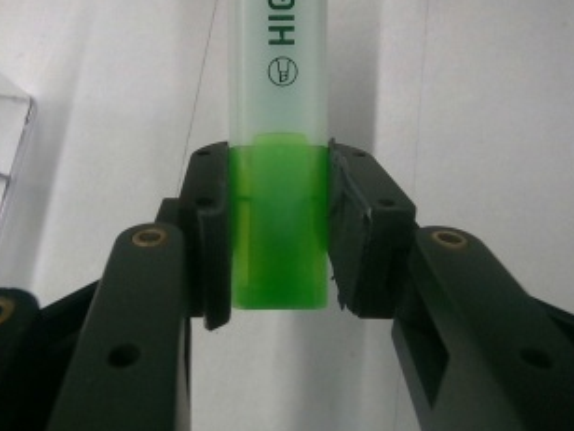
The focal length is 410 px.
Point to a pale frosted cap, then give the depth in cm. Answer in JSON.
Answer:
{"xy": [278, 56], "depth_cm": 9.0}

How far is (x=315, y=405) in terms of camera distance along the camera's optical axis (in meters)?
0.141

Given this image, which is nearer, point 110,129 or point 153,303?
point 153,303

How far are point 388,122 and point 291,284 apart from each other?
0.311ft

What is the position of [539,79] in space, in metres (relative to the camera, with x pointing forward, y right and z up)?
(0.161, 0.094, 0.051)

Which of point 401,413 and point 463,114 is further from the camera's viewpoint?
point 463,114

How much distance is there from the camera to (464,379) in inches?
2.43

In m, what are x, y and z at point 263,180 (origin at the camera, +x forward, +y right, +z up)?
(0.091, -0.005, 0.008)

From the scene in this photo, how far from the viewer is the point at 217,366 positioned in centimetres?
14.7

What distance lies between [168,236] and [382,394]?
0.333ft

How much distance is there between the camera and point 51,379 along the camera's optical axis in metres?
0.062

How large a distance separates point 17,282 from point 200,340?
0.085 meters

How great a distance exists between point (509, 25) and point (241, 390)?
0.572ft

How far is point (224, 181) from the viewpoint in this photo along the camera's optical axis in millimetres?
88

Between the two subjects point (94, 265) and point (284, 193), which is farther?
point (94, 265)

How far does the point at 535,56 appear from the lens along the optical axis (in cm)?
16.3

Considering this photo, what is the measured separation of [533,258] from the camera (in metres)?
0.146

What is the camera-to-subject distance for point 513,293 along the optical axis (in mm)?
69
